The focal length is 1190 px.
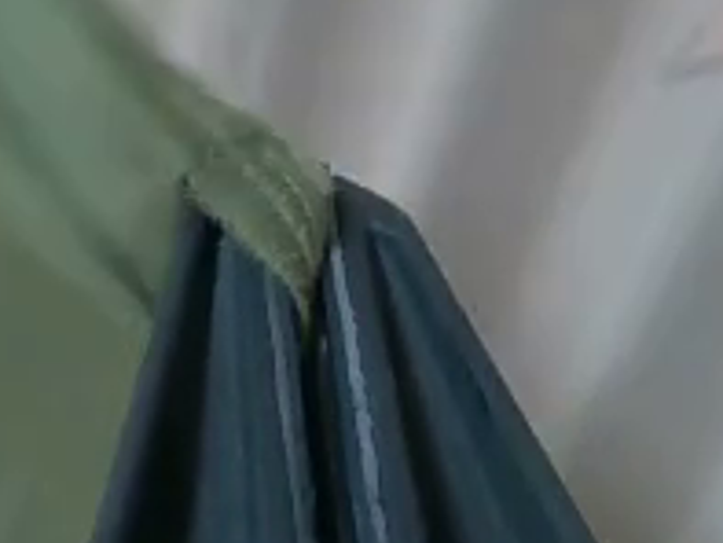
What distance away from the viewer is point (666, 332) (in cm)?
81.7

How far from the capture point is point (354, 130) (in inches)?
34.78

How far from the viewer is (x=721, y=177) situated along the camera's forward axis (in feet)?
2.460

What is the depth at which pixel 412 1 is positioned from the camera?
81.4 centimetres

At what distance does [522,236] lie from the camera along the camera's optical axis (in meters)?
0.817

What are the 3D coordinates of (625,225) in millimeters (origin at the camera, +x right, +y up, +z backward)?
(171, 30, -813)

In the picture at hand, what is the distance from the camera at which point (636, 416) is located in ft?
2.824

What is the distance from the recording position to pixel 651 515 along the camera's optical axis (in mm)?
879

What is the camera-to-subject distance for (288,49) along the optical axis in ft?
2.714

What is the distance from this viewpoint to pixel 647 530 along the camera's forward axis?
888mm

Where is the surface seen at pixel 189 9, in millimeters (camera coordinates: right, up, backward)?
(-132, 201, -906)

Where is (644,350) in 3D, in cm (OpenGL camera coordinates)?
(18.7, -5.3, -83.6)
